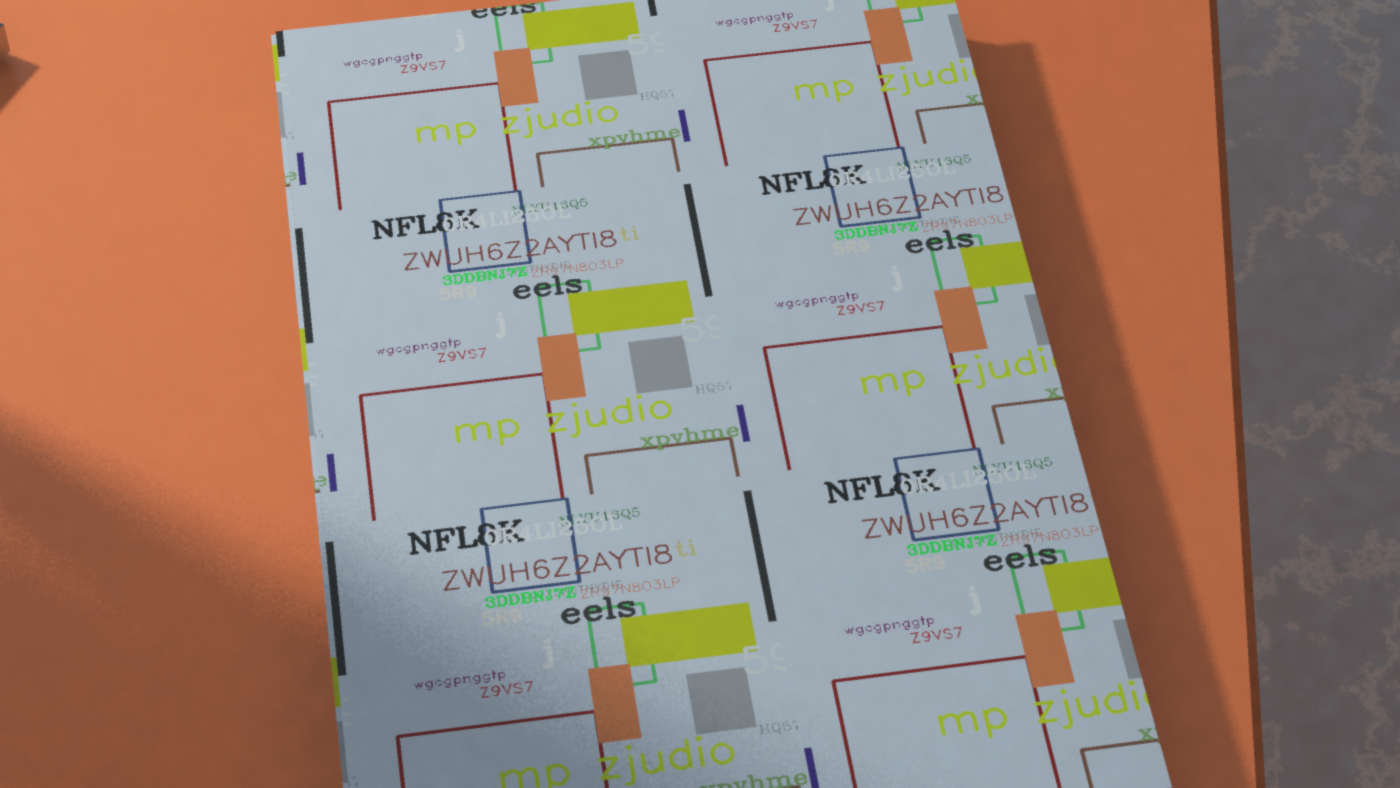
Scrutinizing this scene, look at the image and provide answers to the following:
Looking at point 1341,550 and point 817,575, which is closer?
point 817,575

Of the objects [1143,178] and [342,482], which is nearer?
[342,482]

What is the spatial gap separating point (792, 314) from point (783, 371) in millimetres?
14

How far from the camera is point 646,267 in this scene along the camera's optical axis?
650 millimetres

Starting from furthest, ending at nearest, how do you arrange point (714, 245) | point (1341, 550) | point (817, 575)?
point (1341, 550) → point (714, 245) → point (817, 575)

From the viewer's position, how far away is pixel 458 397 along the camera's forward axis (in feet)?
2.069

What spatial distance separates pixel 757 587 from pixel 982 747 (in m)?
0.051

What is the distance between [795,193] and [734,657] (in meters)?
0.110

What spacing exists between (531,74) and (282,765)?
158 millimetres

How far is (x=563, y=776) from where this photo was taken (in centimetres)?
57.9

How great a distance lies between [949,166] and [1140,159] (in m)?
0.050

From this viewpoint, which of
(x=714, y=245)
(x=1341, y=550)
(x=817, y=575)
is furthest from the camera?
(x=1341, y=550)

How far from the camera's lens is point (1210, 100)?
70.4 centimetres

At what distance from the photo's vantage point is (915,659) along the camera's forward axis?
23.36 inches

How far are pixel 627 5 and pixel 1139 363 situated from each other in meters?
0.130

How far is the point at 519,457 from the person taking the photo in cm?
62.2

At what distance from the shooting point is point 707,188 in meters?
0.663

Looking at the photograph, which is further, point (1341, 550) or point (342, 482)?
point (1341, 550)

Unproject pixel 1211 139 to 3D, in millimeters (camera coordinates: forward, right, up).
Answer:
(697, 105, 52)

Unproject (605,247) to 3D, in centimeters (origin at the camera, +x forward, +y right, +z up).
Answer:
(65.4, -1.8, 2.8)

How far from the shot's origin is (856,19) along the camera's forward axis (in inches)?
27.24

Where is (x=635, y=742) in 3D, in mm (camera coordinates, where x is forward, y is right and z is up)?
(583, -11, -60)

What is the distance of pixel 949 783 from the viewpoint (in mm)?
577
